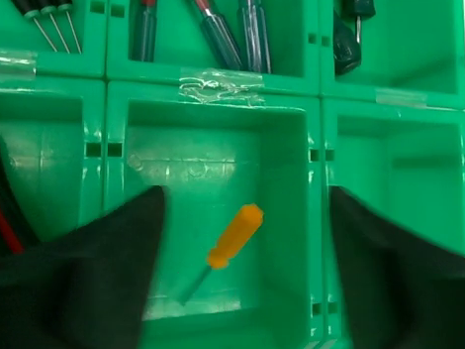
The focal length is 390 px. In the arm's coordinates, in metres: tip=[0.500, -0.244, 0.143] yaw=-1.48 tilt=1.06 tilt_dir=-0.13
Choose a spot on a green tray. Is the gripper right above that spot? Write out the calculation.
Green tray: at (226, 156)
Where the gripper would land: (185, 199)
Gap right in the image ≈ 0.028 m
Gap up in the image ≈ 0.032 m
Image right, in the arm's axes = (cos(yaw), sin(yaw)) = (cos(-1.48), sin(-1.48)) = (0.091, -0.996)
Image up, in the arm's axes = (-sin(yaw), cos(yaw)) = (0.996, 0.091)
Move = gap right × image right + gap up × image up = 0.028 × (0.091, -0.996) + 0.032 × (0.996, 0.091) = (0.034, -0.025) m
New position = tip + move = (0.500, -0.244) + (0.034, -0.025) = (0.534, -0.269) m
Length of the move = √(0.034² + (-0.025)²) = 0.042 m
Lined up (within 0.02 m)? 0.042 ≥ 0.02, so no
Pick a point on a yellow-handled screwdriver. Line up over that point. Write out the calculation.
Yellow-handled screwdriver: at (245, 223)
Where the gripper would land: (185, 199)
Gap right in the image ≈ 0.019 m
Gap up in the image ≈ -0.014 m
Image right, in the arm's axes = (cos(yaw), sin(yaw)) = (cos(-1.48), sin(-1.48)) = (0.091, -0.996)
Image up, in the arm's axes = (-sin(yaw), cos(yaw)) = (0.996, 0.091)
Move = gap right × image right + gap up × image up = 0.019 × (0.091, -0.996) + (-0.014) × (0.996, 0.091) = (-0.012, -0.020) m
New position = tip + move = (0.500, -0.244) + (-0.012, -0.020) = (0.488, -0.264) m
Length of the move = √((-0.012)² + (-0.020)²) = 0.023 m
Lined up already (within 0.02 m)? 0.023 ≥ 0.02, so no
